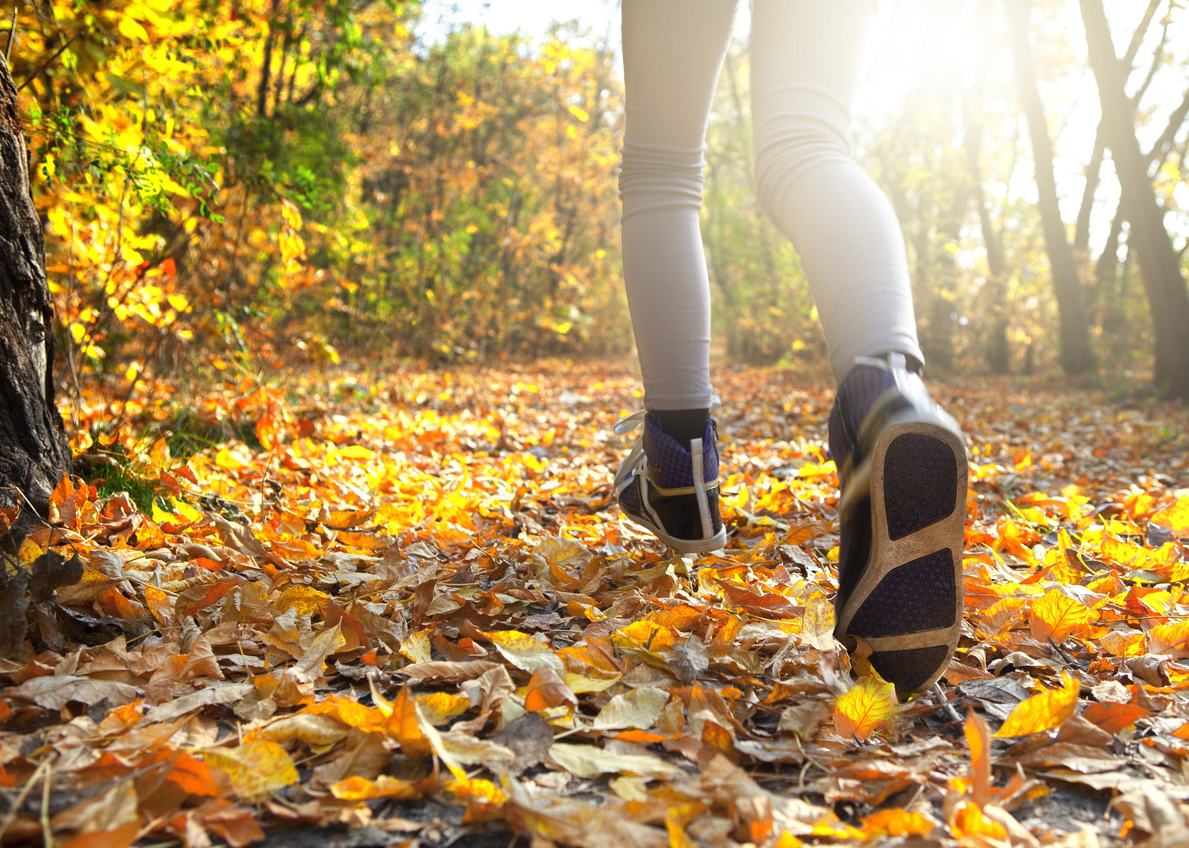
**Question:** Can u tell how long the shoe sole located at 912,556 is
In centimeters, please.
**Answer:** 24.5 cm

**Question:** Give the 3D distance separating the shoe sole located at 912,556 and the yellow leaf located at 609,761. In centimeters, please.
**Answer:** 32.4 cm

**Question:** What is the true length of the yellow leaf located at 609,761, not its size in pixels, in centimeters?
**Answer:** 10.8 cm

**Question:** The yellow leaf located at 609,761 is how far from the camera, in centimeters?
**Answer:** 70.1 cm

